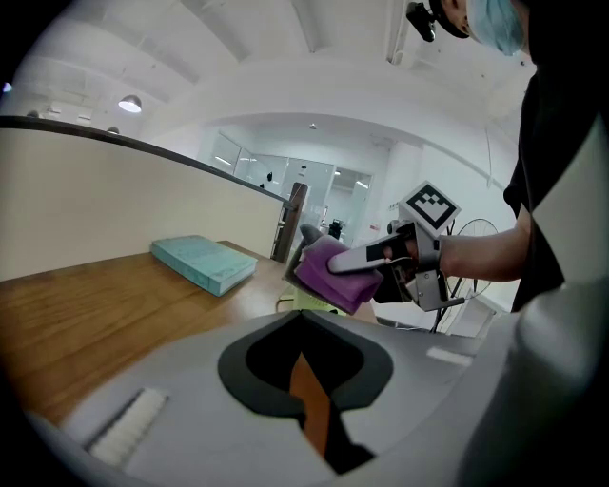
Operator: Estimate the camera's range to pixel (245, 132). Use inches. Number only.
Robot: 121.3
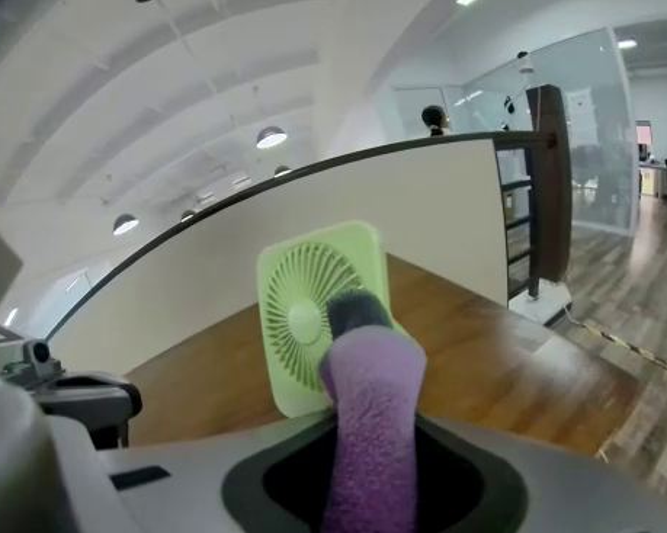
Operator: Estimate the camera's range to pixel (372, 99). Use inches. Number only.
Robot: 105.5
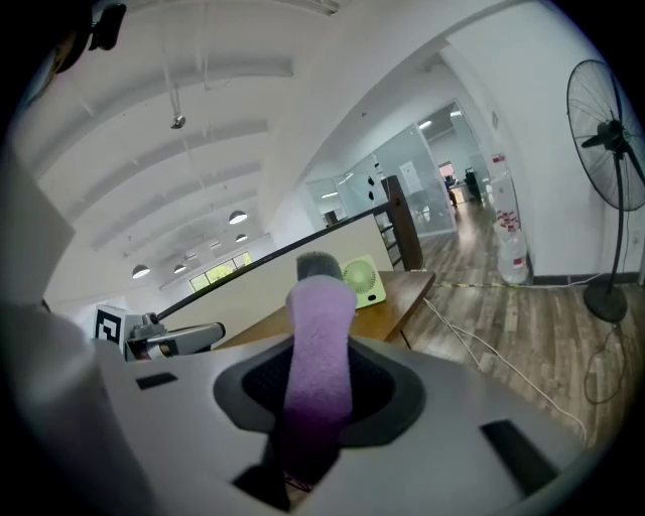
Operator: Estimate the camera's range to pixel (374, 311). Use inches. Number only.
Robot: 17.3
